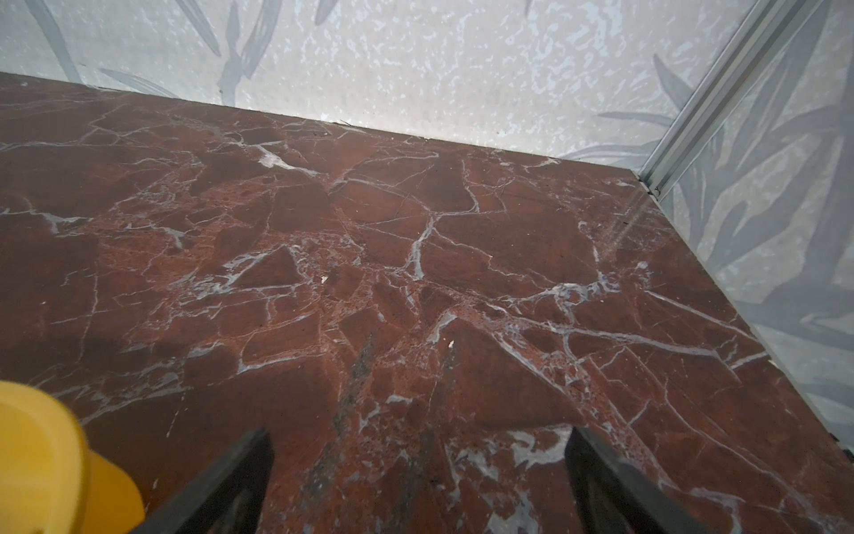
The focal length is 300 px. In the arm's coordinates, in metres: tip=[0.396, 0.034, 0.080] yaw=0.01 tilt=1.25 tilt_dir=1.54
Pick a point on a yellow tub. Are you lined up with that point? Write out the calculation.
Yellow tub: pixel (66, 492)
Going straight down, the gripper lands at: (396, 492)
Error right in the picture ≈ -0.093 m
Error up in the picture ≈ -0.012 m
Picture right, in the arm's axes = (cos(yaw), sin(yaw)) = (cos(0.01), sin(0.01)) = (1.000, 0.010)
Picture up, in the arm's axes = (-sin(yaw), cos(yaw)) = (-0.010, 1.000)
Move = error right × picture right + error up × picture up = -0.093 × (1.000, 0.010) + (-0.012) × (-0.010, 1.000) = (-0.093, -0.013) m
Target = tip + move = (0.396, 0.034) + (-0.093, -0.013) = (0.303, 0.021) m
Length of the move = √((-0.093)² + (-0.013)²) = 0.094 m
Lined up (within 0.02 m)? 0.094 ≥ 0.02, so no
